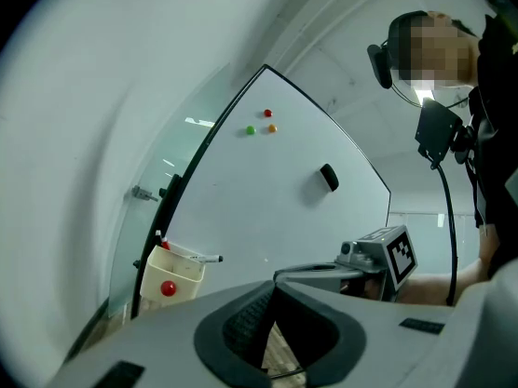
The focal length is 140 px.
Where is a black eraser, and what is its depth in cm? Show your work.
Location: (328, 176)
Opposite edges: (323, 164), (336, 188)
Apparent size = sqrt((336 - 323)^2 + (188 - 164)^2) = 27 px
Physical size: about 10.9 cm
Depth = focal length * physical size / apparent size = 140 * 10.9 / 27 = 56.5 cm
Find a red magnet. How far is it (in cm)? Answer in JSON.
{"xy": [167, 288], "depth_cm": 20.7}
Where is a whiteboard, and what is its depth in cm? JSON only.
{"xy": [276, 207], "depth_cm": 45.0}
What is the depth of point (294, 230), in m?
0.484
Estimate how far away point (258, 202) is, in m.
0.422
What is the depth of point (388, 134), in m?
2.273
